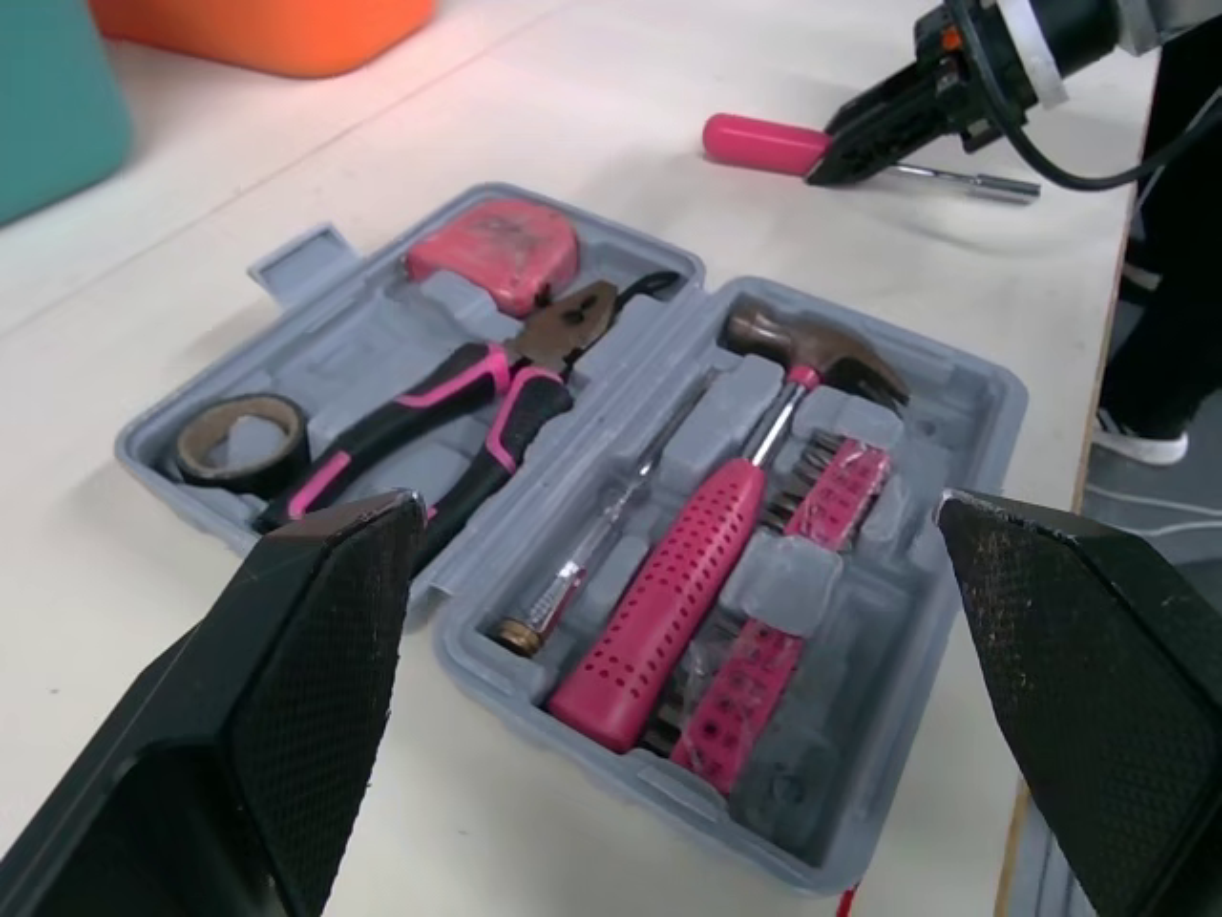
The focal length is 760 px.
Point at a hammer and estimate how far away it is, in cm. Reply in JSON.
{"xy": [688, 575], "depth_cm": 22.1}
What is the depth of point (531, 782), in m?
0.199
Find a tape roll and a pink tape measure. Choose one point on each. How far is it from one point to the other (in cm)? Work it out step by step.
Tape roll: pixel (237, 434), depth ≈ 25.8 cm
Pink tape measure: pixel (499, 247), depth ≈ 31.6 cm
Difference across the image ≈ 11.5 cm
Depth difference = 31.6 − 25.8 = 5.8 cm
Straight-line distance = √(difference across the image² + depth difference²) = √(11.5² + 5.8²) = 12.9 cm
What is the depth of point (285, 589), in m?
0.067
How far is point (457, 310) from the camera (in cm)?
29.7
